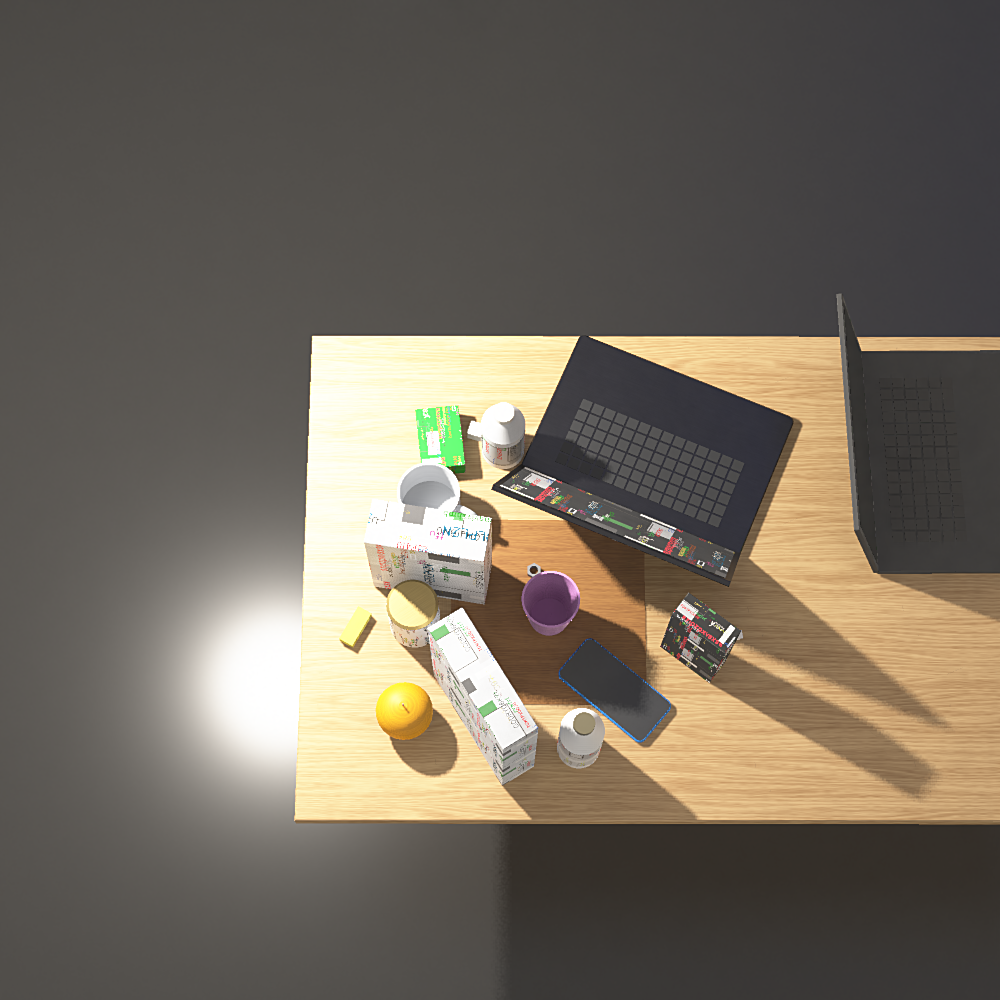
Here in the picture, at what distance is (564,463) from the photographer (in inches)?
106.69

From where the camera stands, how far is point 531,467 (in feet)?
8.887

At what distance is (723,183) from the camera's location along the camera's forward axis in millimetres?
3761

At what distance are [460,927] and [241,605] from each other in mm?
741

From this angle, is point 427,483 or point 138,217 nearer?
point 427,483

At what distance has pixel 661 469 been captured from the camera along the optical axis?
106.63 inches

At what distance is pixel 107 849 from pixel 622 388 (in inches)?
53.00

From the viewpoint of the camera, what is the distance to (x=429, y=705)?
2548 millimetres

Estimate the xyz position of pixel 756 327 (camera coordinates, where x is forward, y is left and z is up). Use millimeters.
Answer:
(3656, -521, 351)

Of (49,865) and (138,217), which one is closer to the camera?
(49,865)

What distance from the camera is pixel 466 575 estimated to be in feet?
8.269

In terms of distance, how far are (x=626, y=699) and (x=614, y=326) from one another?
4.063 ft

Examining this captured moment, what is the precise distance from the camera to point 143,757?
3.370m

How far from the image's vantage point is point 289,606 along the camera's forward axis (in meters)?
3.465

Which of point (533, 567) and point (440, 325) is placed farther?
point (440, 325)

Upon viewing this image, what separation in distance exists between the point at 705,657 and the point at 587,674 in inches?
7.35

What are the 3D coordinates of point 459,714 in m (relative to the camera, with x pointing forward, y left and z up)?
(2.576, 0.058, -0.307)
